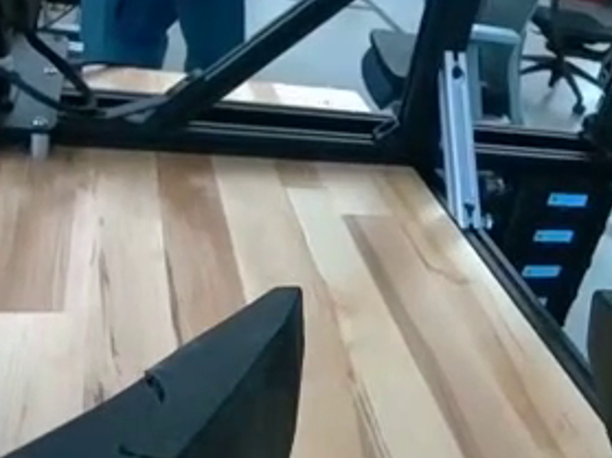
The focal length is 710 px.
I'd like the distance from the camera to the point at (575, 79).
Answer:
364.0 centimetres.
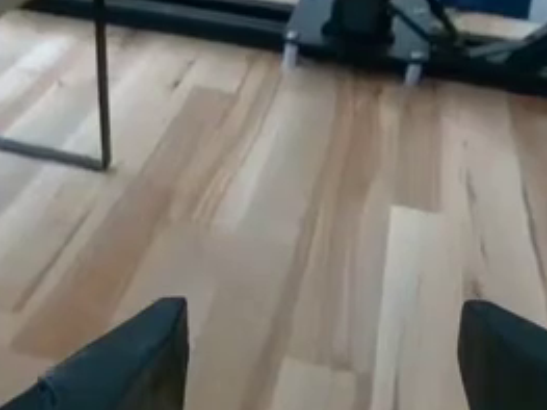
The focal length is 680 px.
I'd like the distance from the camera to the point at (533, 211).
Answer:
44.7 centimetres.
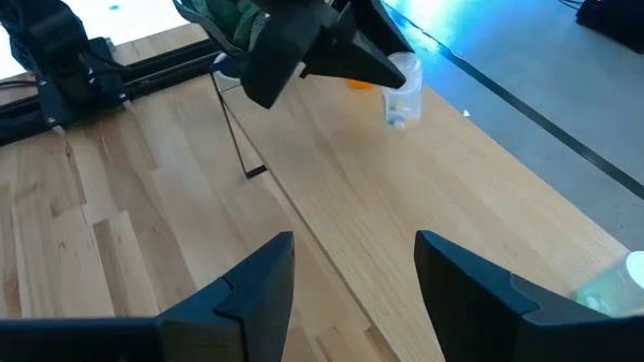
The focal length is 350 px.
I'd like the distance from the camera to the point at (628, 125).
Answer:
174.5 centimetres.
